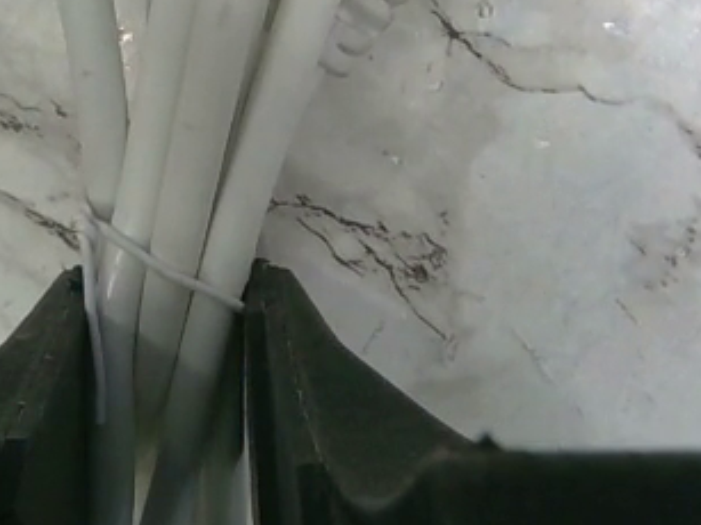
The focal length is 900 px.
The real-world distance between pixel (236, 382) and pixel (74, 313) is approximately 0.027 meters.
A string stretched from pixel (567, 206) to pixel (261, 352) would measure 0.065 meters.
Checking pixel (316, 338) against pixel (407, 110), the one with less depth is pixel (316, 338).
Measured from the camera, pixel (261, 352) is 0.113 meters away.
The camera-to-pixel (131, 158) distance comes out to 0.115 meters.
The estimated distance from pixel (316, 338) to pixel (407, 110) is 0.052 meters.
